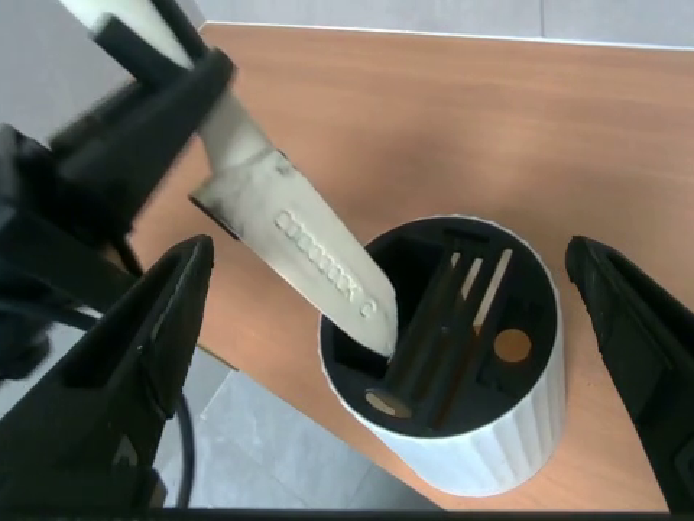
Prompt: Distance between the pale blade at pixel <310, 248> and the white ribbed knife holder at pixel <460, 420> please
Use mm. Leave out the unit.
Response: 122

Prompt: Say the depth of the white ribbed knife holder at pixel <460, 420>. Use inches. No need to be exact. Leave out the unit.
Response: 10

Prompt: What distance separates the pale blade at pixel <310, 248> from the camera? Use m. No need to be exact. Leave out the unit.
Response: 0.24

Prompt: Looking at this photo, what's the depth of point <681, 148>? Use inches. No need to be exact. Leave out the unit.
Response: 20

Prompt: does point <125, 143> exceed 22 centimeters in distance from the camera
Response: no

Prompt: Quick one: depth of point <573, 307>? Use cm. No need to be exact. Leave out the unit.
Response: 46

